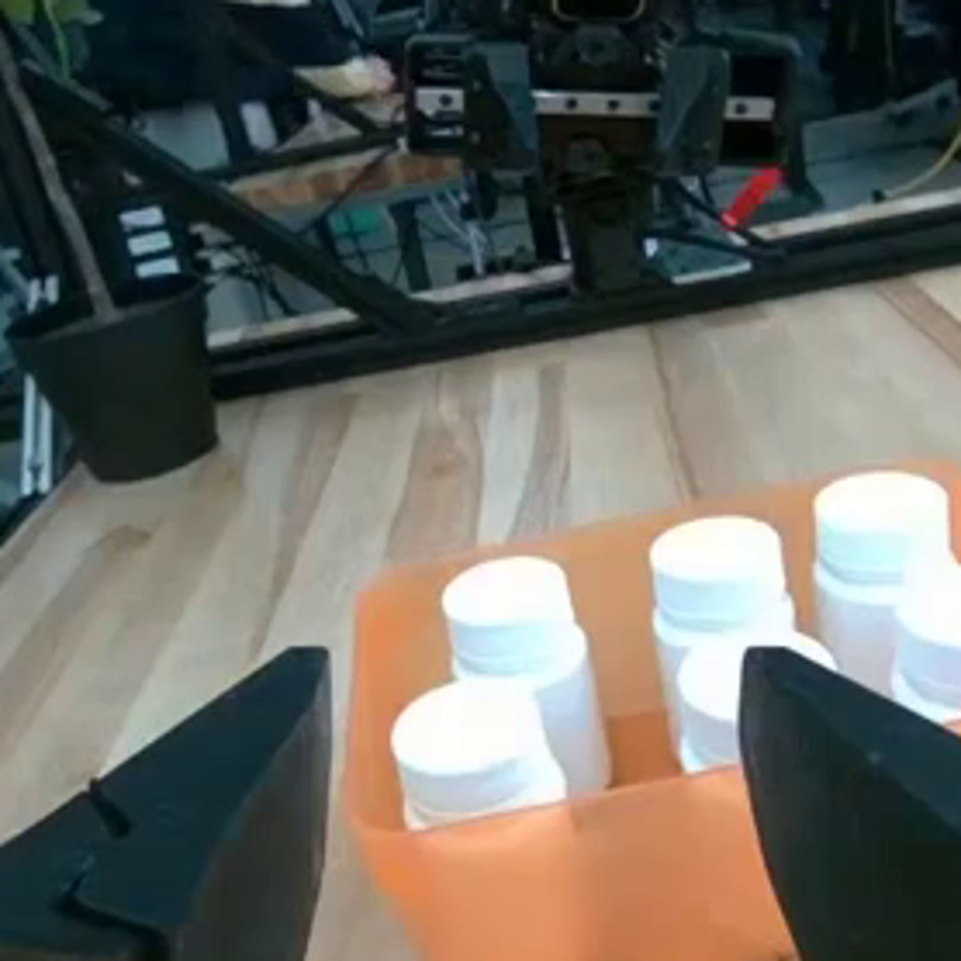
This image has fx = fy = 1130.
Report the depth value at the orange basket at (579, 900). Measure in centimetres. 25.4 centimetres or so.
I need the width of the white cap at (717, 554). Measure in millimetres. Close to 29 millimetres.
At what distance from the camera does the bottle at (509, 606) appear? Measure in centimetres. Somewhere near 26.9 centimetres.
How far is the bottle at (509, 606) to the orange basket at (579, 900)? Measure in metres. Roughly 0.069 metres.
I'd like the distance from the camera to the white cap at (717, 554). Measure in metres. The white cap at (717, 554) sits about 0.261 metres away.
